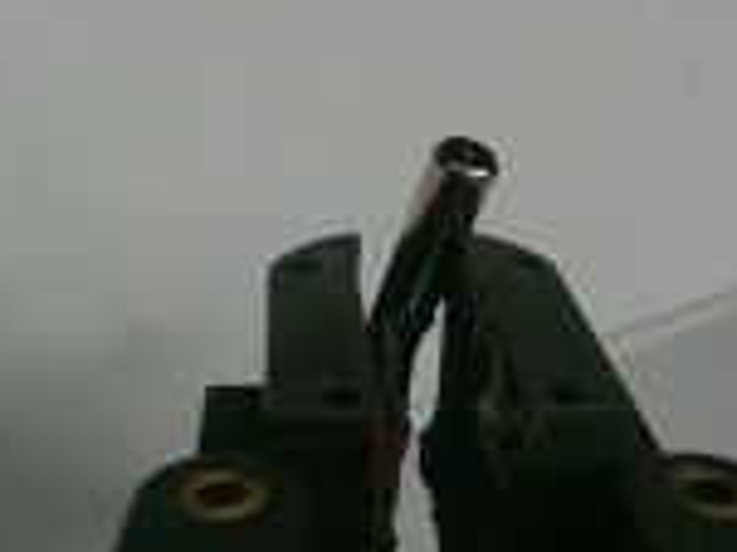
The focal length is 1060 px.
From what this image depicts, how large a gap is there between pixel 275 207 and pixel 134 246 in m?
0.03

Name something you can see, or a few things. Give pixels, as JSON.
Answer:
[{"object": "small metal pin", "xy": [436, 227]}]

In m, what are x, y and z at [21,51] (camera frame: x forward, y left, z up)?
(0.173, 0.058, 0.037)

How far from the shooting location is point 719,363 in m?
0.21

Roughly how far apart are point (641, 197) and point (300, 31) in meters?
0.08

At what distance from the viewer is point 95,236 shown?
15.8cm

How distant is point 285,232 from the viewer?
0.18 metres

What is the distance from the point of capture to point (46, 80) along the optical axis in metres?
0.17

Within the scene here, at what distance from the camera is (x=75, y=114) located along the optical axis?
170 millimetres

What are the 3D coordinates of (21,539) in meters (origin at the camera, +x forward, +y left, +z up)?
(0.126, 0.042, -0.032)

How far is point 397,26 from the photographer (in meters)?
0.23

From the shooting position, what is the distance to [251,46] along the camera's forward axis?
20.1cm

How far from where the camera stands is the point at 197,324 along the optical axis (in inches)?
6.16
